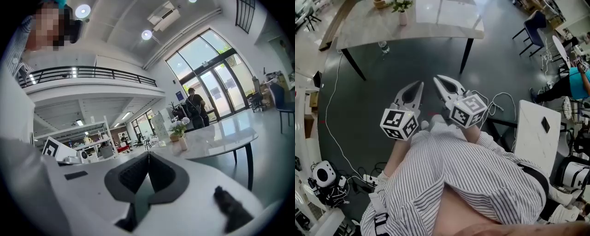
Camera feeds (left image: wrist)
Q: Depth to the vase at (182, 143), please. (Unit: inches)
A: about 22.3 inches
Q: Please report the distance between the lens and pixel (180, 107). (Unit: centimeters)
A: about 316.8 centimeters
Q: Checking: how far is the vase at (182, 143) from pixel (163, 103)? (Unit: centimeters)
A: about 381.0 centimeters
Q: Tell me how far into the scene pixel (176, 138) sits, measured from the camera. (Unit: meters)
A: about 0.876 meters
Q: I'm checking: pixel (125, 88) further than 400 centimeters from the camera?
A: no
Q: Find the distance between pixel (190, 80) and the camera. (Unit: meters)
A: about 3.119 meters
